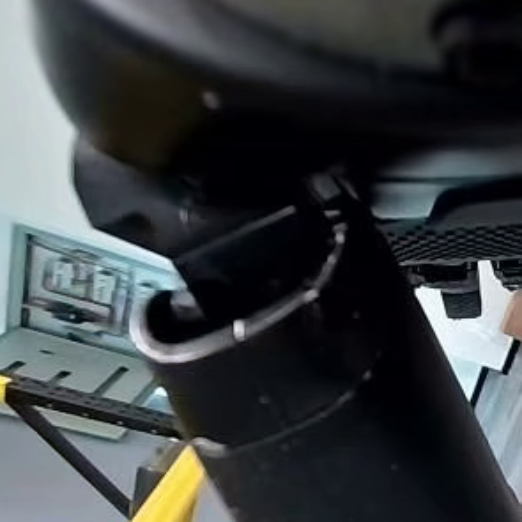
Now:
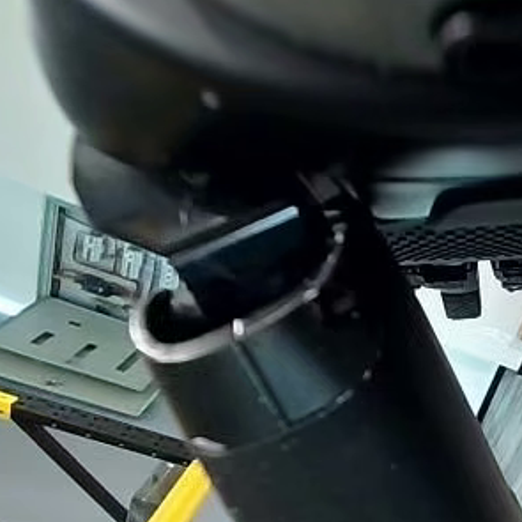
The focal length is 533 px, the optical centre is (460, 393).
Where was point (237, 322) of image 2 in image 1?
on the gripper
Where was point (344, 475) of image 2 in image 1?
on the gripper
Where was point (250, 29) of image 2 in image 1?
on the gripper
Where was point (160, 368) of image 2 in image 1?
on the gripper
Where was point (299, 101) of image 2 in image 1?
on the gripper
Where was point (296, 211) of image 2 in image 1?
on the gripper
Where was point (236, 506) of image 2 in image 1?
on the gripper
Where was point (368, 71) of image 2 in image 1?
on the gripper
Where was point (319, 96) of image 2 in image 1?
on the gripper
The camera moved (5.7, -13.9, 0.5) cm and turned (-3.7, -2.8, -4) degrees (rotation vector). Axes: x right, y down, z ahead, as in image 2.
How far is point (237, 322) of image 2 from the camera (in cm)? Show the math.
In image 1: it moves with the camera, so can't triangulate
Estimated depth ≈ 5.7 cm
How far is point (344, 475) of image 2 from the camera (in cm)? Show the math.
In image 1: it moves with the camera, so can't triangulate
Estimated depth ≈ 6.3 cm
